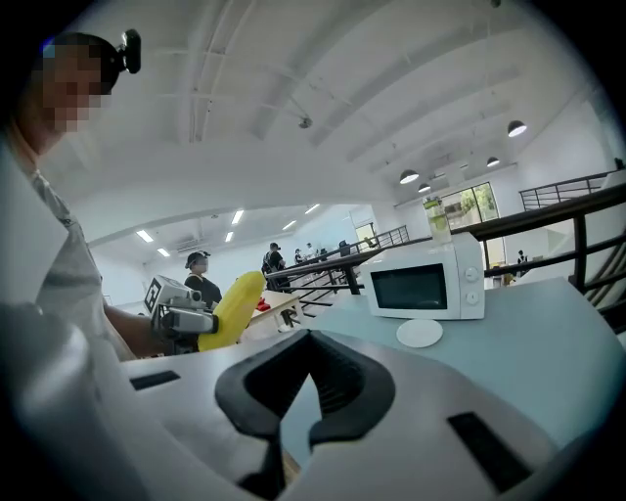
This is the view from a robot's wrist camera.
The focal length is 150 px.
**How far would I have to move to get from the plate at (420, 333) to the spot at pixel (364, 146) in a straight line? Measure in centimetres. A rough figure will do.**
Roughly 472 cm

**Measure how much further back the spot at pixel (364, 146) is relative to the plate at (420, 333). Measure in centimetres. A rough figure will do.**
Roughly 313 cm

**Estimate how far from the lens the spot at pixel (361, 178) is. Measure in centimetres. A rough figure will do.**
Roughly 440 cm

